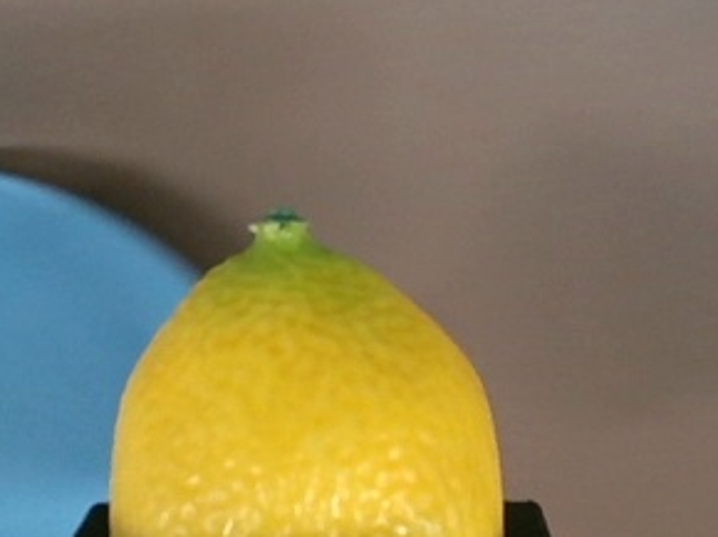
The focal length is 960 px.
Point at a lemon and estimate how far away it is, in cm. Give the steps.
Pixel: (305, 471)
Edges: (112, 496), (501, 496)
Span in the image = 501 − 112 = 389 px
Real span ≈ 5.6 cm
Distance = focal length × real span ÷ span in the image = 960 × 5.6 ÷ 389 = 13.8 cm
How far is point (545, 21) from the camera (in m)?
0.259
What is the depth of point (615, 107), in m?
0.266
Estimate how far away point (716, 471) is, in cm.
29.5
